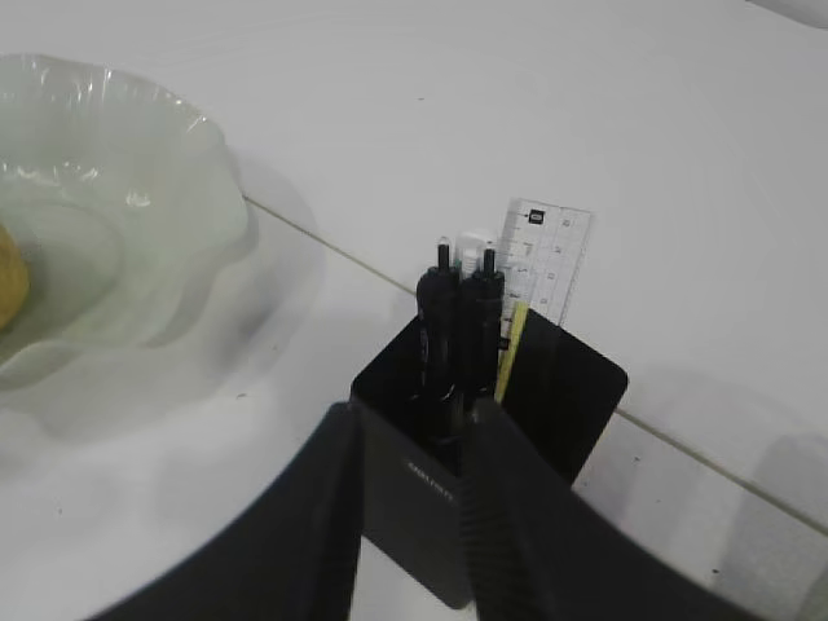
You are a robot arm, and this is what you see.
Input: Does the hand's line of travel pass the ruler @ (544, 259) at a distance of 3 centimetres or less? (yes/no)
Output: no
Input: Does the hand's line of travel pass the pen holder @ (412, 498) at a distance of 4 centimetres or less? (yes/no)
Output: no
